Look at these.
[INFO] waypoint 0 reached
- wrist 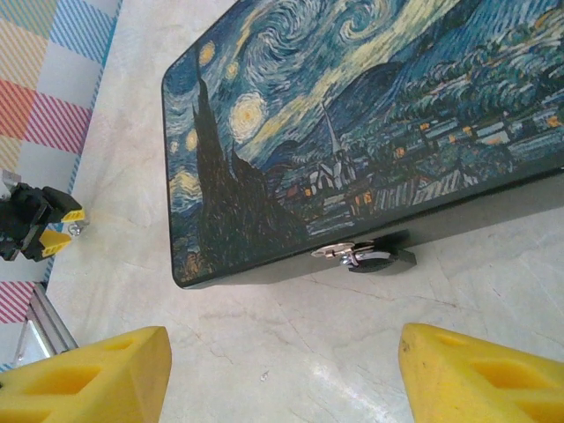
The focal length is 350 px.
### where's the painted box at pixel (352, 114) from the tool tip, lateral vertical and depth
For the jaws to reach the painted box at pixel (352, 114), they need to travel 1.3 inches to the right, 1.7 inches up and 3.8 inches forward.

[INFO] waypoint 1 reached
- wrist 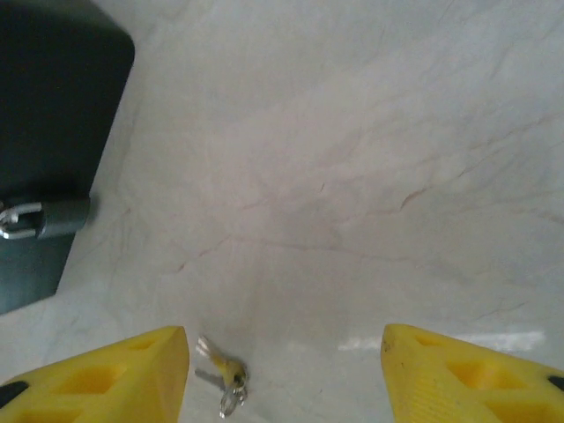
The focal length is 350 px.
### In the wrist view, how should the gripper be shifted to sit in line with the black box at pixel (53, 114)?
Pointing the fingers straight at the black box at pixel (53, 114) calls for a shift of 4.8 inches to the left and 1.5 inches up.

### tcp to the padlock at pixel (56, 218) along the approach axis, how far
To be level with the padlock at pixel (56, 218), the gripper must still advance 5.0 inches.

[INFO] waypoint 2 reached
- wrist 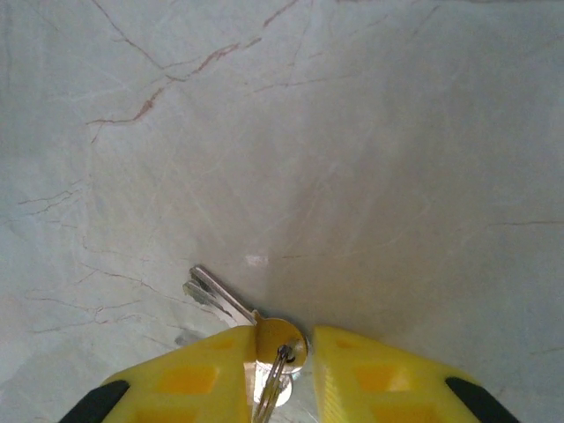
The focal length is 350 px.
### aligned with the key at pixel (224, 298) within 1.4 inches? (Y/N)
Y

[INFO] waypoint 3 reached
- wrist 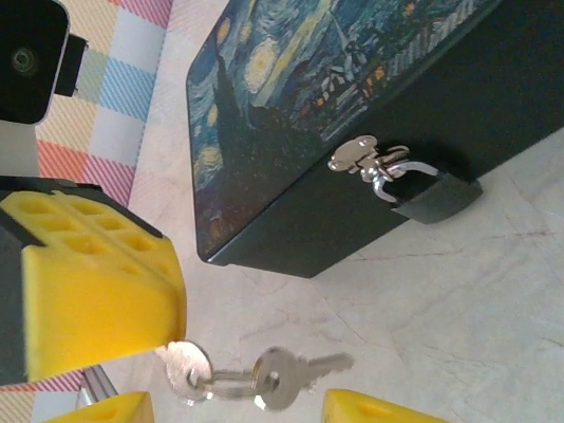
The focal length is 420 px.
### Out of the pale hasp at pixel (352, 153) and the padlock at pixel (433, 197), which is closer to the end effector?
Checking the pale hasp at pixel (352, 153) against the padlock at pixel (433, 197), the one nearer my gripper is the pale hasp.

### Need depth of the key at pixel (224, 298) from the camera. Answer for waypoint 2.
The z-distance from the camera to the key at pixel (224, 298) is 3.9 inches.

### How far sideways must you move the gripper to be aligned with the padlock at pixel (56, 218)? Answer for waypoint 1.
I need to move sideways to line up with the padlock at pixel (56, 218), and the move is 5.7 inches to the left.

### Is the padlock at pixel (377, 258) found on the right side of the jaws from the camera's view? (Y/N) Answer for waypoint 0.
Y

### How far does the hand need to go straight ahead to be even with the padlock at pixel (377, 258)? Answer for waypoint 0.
For the fingertips to be even with the padlock at pixel (377, 258), the arm must advance 3.6 inches.

